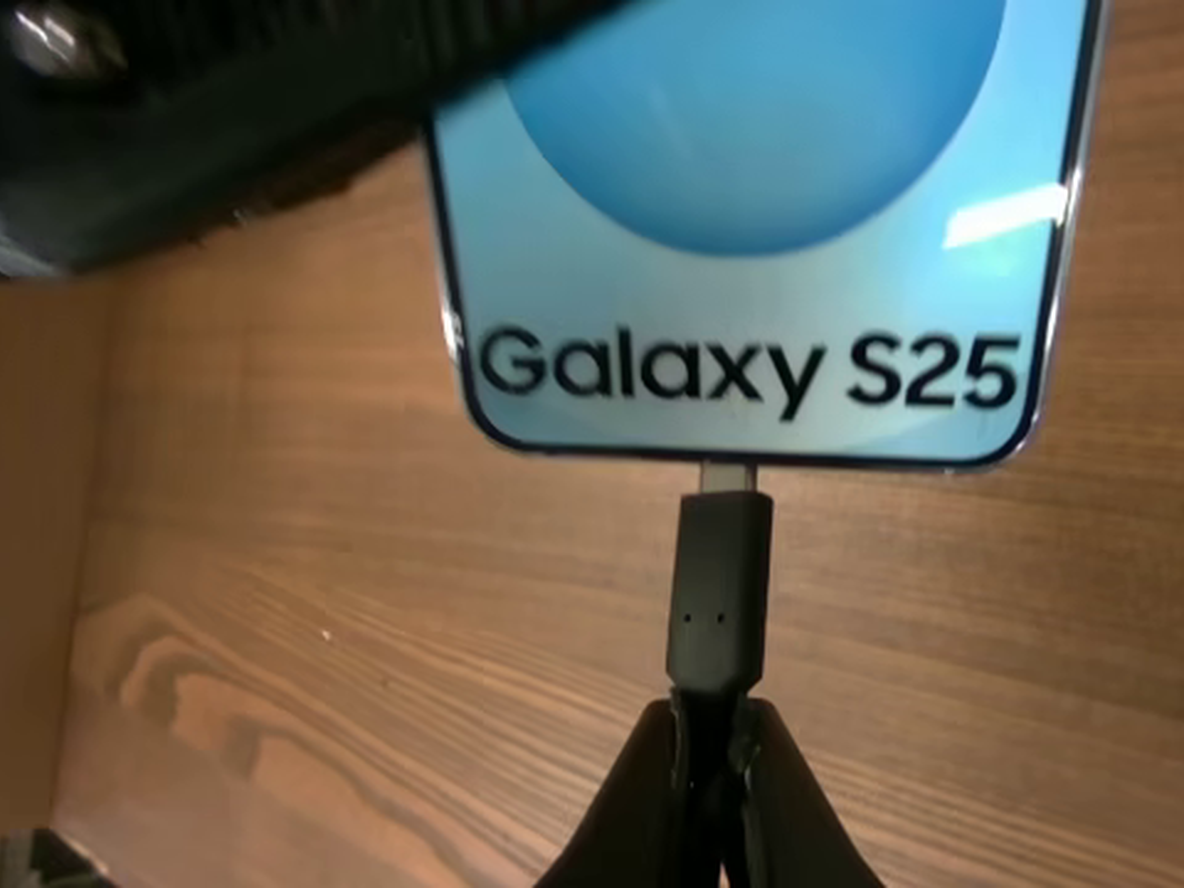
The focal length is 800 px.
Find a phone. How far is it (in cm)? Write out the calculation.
Location: (756, 188)
Endpoints: (440, 234), (1071, 234)
Span in the image = 1071 − 440 = 631 px
Real span ≈ 6.7 cm
Distance = focal length × real span / span in the image = 800 × 6.7 / 631 = 8.5 cm
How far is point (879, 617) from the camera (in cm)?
31.7
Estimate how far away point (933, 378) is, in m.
0.088
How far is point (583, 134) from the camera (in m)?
0.083
